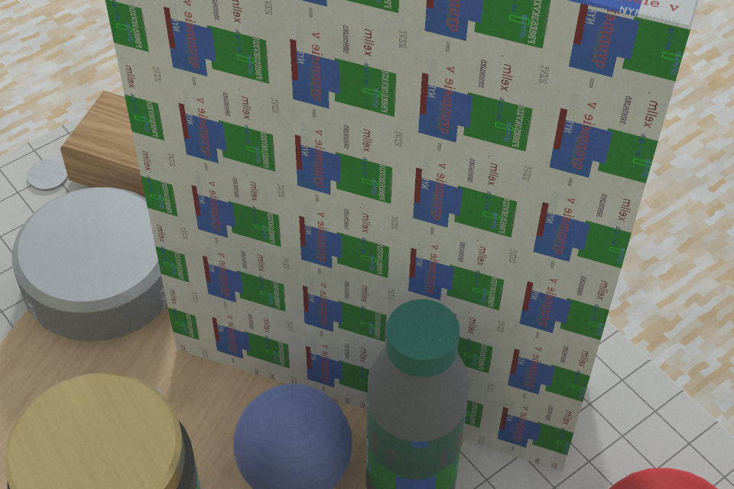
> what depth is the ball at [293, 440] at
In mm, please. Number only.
557
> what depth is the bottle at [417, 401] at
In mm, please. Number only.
511
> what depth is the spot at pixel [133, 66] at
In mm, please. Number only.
485
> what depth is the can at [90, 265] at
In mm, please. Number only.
641
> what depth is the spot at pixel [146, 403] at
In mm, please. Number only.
464
